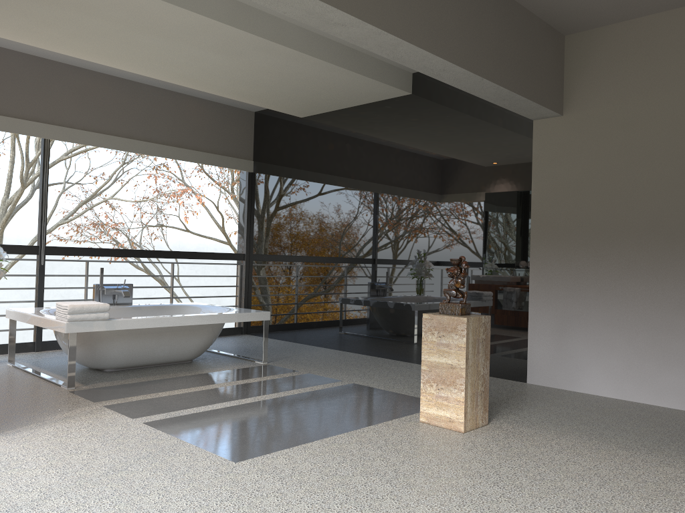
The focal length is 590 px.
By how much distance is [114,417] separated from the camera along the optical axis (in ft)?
12.1

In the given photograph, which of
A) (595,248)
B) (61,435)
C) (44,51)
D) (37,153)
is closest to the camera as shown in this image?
(61,435)

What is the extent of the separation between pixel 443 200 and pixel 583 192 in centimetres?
137

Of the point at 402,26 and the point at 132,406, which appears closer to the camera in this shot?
the point at 402,26

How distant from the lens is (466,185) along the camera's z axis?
568cm

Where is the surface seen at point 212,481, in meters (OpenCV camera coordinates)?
(-0.59, 1.05, 2.69)

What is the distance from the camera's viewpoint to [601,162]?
189 inches

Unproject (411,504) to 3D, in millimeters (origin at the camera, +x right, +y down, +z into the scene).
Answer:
(291, 1070, 2495)

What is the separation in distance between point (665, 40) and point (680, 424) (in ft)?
9.27

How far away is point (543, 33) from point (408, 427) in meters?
3.27

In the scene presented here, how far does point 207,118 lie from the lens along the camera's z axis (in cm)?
746

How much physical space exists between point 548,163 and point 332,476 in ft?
11.4

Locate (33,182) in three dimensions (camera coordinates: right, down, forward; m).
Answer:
(-9.67, -2.13, 18.59)

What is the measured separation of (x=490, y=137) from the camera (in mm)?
5521

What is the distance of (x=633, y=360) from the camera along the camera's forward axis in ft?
15.1

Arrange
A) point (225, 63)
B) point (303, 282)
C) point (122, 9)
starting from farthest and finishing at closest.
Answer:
point (303, 282)
point (225, 63)
point (122, 9)

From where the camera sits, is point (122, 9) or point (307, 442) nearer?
point (307, 442)

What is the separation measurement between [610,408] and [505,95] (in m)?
2.45

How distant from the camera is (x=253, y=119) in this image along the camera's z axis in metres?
7.98

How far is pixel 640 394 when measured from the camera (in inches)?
179

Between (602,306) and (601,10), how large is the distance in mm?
2309

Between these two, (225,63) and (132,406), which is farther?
(225,63)

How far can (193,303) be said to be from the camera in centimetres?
652
